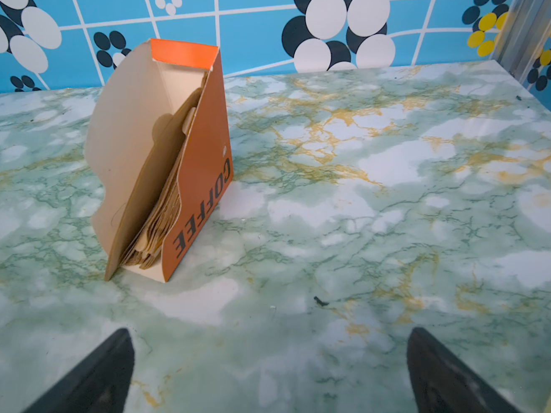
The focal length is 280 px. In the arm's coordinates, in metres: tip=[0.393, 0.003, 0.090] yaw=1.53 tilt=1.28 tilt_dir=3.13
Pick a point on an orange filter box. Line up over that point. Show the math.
Orange filter box: at (136, 141)
Going straight down, the gripper lands at: (279, 399)
Offset right in the picture ≈ -0.093 m
Offset up in the picture ≈ 0.130 m
Picture right, in the arm's axes = (cos(yaw), sin(yaw)) = (cos(1.53), sin(1.53)) = (0.041, 0.999)
Picture up, in the arm's axes = (-sin(yaw), cos(yaw)) = (-0.999, 0.041)
Move = offset right × picture right + offset up × picture up = -0.093 × (0.041, 0.999) + 0.130 × (-0.999, 0.041) = (-0.134, -0.088) m
Goal = tip + move = (0.393, 0.003) + (-0.134, -0.088) = (0.259, -0.085) m
Length of the move = √((-0.134)² + (-0.088)²) = 0.160 m
Lined up before moving (within 0.02 m)? 0.160 ≥ 0.02, so no
